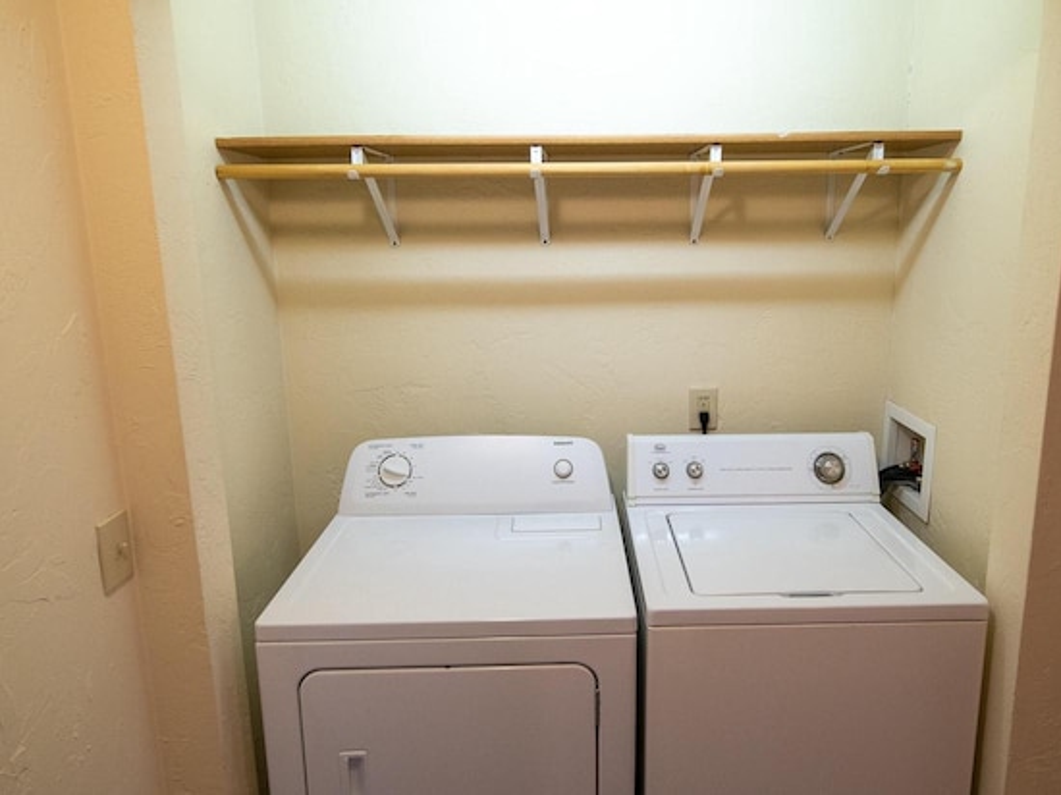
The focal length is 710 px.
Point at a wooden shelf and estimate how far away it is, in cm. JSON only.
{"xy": [585, 159], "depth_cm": 152.4}
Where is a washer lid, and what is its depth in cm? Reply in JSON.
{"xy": [784, 554], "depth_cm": 133.0}
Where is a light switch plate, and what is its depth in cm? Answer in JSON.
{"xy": [114, 550], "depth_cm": 105.2}
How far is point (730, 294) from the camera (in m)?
1.672
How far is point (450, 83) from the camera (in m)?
1.547
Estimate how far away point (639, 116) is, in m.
1.573
